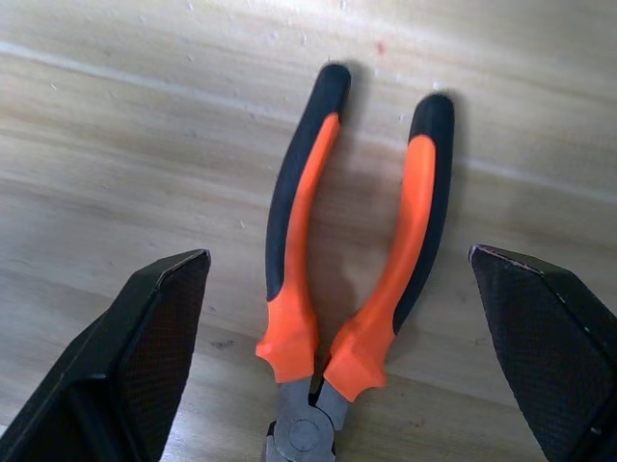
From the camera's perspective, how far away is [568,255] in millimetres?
138

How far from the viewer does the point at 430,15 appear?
0.141 meters

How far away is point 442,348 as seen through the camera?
139 millimetres

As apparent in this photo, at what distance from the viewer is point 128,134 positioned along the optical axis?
0.480 feet

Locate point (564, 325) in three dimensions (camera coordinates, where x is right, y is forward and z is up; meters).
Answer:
(0.046, 0.066, -0.017)

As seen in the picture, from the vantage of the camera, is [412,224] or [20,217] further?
[20,217]

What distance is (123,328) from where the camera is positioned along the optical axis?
0.204 feet

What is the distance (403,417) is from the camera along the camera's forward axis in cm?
14.1

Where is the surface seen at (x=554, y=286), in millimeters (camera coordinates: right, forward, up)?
(47, 71, -11)

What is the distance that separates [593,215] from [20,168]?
21.8cm

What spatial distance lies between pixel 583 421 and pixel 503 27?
136 mm

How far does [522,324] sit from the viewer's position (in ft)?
0.257

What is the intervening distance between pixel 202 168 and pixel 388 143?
0.070m

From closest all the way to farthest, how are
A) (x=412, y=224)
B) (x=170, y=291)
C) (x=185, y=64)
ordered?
1. (x=170, y=291)
2. (x=412, y=224)
3. (x=185, y=64)

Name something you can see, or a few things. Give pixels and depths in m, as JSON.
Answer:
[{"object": "pliers", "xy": [392, 273], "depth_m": 0.125}]

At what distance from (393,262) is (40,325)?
137mm

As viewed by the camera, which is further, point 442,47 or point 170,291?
point 442,47

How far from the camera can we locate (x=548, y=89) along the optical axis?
13.9 cm
